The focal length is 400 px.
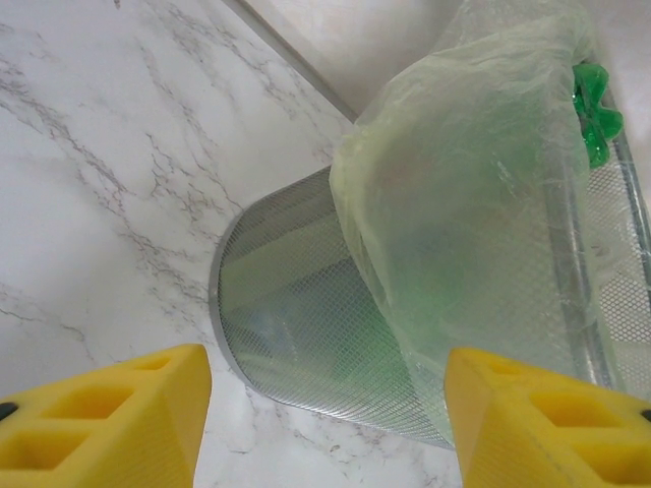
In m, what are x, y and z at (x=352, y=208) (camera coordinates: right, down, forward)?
(0.015, -0.018, 0.210)

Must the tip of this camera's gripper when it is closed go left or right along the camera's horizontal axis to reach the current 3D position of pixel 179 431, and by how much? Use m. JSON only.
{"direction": "left", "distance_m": 0.030}

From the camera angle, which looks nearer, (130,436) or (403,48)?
(130,436)

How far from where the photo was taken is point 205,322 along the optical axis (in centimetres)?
33.8

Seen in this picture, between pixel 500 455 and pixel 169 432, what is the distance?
0.059 meters

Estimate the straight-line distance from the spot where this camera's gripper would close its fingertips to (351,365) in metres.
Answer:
0.147

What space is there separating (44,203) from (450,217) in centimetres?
26.3

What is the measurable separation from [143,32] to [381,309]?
12.43 inches

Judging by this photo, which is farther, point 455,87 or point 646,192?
point 646,192

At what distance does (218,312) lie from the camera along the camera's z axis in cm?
33.0

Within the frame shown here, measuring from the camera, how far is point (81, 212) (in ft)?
0.926

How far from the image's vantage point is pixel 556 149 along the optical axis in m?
0.139

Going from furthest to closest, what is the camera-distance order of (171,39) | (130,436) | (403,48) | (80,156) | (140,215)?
1. (403,48)
2. (171,39)
3. (140,215)
4. (80,156)
5. (130,436)

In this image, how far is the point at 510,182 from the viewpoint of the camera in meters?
0.145

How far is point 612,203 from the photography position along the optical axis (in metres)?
0.319

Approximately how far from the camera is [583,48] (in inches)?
8.73

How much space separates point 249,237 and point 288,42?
28.9 centimetres

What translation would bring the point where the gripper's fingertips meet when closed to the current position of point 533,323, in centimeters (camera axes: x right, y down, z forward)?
(7.3, -0.1, 4.4)

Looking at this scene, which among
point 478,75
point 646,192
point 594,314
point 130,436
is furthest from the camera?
point 646,192

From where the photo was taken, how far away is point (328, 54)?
1.611 ft

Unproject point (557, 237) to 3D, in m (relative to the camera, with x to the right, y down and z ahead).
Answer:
(0.080, -0.002, 0.136)

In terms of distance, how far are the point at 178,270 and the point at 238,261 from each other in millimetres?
55

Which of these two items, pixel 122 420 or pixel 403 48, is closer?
pixel 122 420

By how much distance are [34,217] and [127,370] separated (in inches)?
9.59

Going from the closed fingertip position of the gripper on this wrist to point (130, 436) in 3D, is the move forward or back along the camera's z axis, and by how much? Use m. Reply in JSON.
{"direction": "back", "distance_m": 0.035}

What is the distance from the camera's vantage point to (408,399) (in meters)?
0.214

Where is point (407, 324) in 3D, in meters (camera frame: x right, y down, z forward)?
(0.038, 0.038, 0.184)
